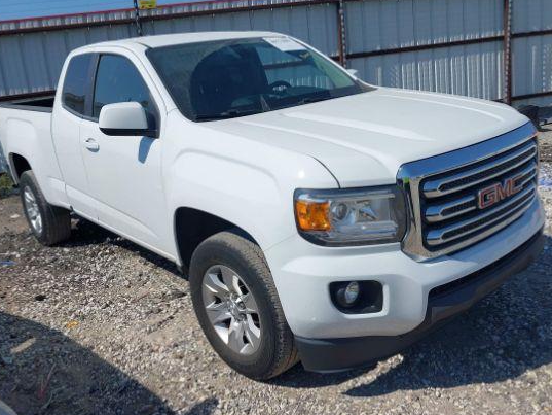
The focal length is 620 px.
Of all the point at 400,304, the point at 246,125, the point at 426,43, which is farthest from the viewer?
the point at 426,43

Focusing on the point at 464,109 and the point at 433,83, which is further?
the point at 433,83

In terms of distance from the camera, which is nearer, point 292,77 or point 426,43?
point 292,77

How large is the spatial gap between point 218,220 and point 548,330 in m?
2.07

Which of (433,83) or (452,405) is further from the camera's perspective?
(433,83)

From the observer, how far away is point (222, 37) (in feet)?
15.3

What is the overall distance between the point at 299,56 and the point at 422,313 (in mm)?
2547

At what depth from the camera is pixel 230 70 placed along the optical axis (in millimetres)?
4236

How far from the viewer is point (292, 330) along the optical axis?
2981 millimetres

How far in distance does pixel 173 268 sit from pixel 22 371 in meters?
1.69

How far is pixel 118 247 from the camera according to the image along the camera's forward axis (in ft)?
19.8

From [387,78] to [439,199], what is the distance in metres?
8.89

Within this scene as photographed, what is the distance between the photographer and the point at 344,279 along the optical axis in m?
2.81

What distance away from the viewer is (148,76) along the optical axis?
4089 millimetres

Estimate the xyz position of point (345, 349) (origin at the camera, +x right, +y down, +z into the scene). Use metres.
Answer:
(0.33, 0.66, 2.92)

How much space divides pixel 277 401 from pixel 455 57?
999 cm

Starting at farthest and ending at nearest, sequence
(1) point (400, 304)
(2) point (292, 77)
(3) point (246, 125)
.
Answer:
(2) point (292, 77) > (3) point (246, 125) > (1) point (400, 304)

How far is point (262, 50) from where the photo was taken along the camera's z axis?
15.0 feet

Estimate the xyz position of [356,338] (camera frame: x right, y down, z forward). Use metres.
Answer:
(0.37, 0.61, 2.92)

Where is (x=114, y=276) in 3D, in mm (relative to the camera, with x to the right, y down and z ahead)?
(-1373, 586, 5290)

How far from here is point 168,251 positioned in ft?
13.2

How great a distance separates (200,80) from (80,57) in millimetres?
1677

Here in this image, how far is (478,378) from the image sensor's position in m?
3.36
